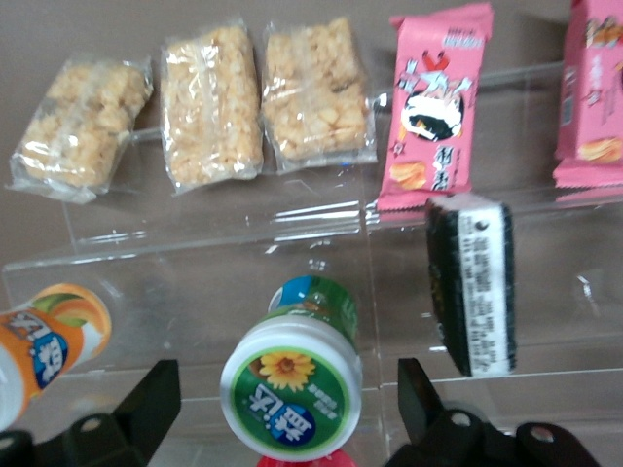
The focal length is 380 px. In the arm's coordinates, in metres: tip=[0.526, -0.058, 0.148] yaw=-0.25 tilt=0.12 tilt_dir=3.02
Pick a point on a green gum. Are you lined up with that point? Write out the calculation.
Green gum: pixel (292, 381)
Spot straight below the gripper: (292, 362)
Offset right in the image ≈ 0.003 m
Offset up in the image ≈ 0.001 m
Image right, in the arm's axes = (cos(yaw), sin(yaw)) = (cos(-0.25), sin(-0.25)) = (0.969, -0.247)
Image up, in the arm's axes = (-sin(yaw), cos(yaw)) = (0.247, 0.969)
Move = offset right × image right + offset up × image up = 0.003 × (0.969, -0.247) + 0.001 × (0.247, 0.969) = (0.003, 0.000) m
Target = tip + move = (0.526, -0.058) + (0.003, 0.000) = (0.529, -0.058) m
Distance to move = √(0.003² + 0.000²) = 0.003 m
Lined up (within 0.02 m)? 0.003 < 0.02, so yes
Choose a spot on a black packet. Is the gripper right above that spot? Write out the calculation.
Black packet: pixel (471, 282)
Spot straight below the gripper: (292, 362)
Offset right in the image ≈ 0.074 m
Offset up in the image ≈ 0.031 m
Image right, in the arm's axes = (cos(yaw), sin(yaw)) = (cos(-0.25), sin(-0.25)) = (0.969, -0.247)
Image up, in the arm's axes = (-sin(yaw), cos(yaw)) = (0.247, 0.969)
Move = offset right × image right + offset up × image up = 0.074 × (0.969, -0.247) + 0.031 × (0.247, 0.969) = (0.079, 0.012) m
Target = tip + move = (0.526, -0.058) + (0.079, 0.012) = (0.605, -0.046) m
Distance to move = √(0.079² + 0.012²) = 0.080 m
Lined up (within 0.02 m)? 0.080 ≥ 0.02, so no
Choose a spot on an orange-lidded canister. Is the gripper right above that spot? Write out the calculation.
Orange-lidded canister: pixel (44, 341)
Spot straight below the gripper: (292, 362)
Offset right in the image ≈ -0.128 m
Offset up in the image ≈ -0.003 m
Image right, in the arm's axes = (cos(yaw), sin(yaw)) = (cos(-0.25), sin(-0.25)) = (0.969, -0.247)
Image up, in the arm's axes = (-sin(yaw), cos(yaw)) = (0.247, 0.969)
Move = offset right × image right + offset up × image up = -0.128 × (0.969, -0.247) + (-0.003) × (0.247, 0.969) = (-0.125, 0.029) m
Target = tip + move = (0.526, -0.058) + (-0.125, 0.029) = (0.401, -0.029) m
Distance to move = √((-0.125)² + 0.029²) = 0.128 m
Lined up (within 0.02 m)? 0.128 ≥ 0.02, so no
